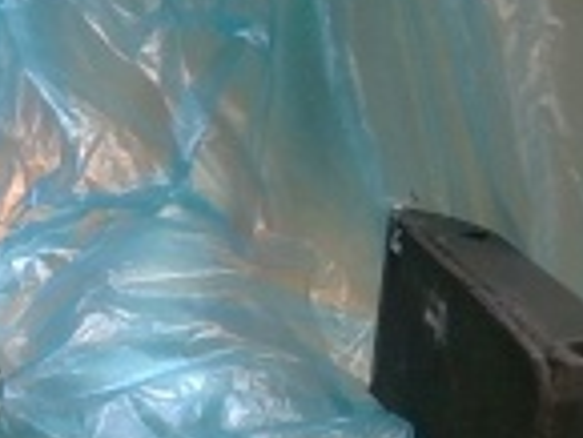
- depth of the bag seen at (186, 50)
A rough figure will do.
- ~0.11 meters
- How far is the spot at pixel (355, 118) from me, looking through this camera? A rough figure will do.
- ~0.10 meters
- Please give distance of the spot at pixel (271, 255) from the bag seen at (186, 50). A rough figure will do.
- ~0.03 meters
- What is the direct line distance between the spot at pixel (512, 431) and the spot at pixel (239, 291)? A rough figure will do.
- ~0.04 meters
- How far is the spot at pixel (512, 431) from where the picture was taken? A rough figure will do.
- ~0.08 meters
